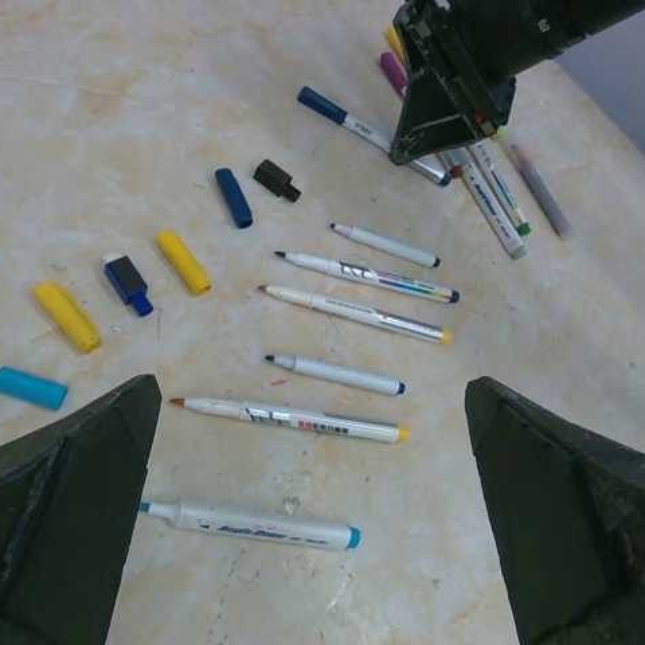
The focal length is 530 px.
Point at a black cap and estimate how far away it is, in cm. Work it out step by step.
Location: (269, 175)
Endpoints: (258, 166), (299, 197)
Size in the image = sqrt((299 - 258)^2 + (197 - 166)^2) = 51 px
True size: about 3.4 cm
Depth = focal length * true size / size in the image = 530 * 3.4 / 51 = 35.3 cm
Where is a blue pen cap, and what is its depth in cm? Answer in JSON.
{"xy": [18, 383], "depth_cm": 24.0}
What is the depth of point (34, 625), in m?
0.085
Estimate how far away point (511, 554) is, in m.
0.115
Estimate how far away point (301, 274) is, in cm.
34.0
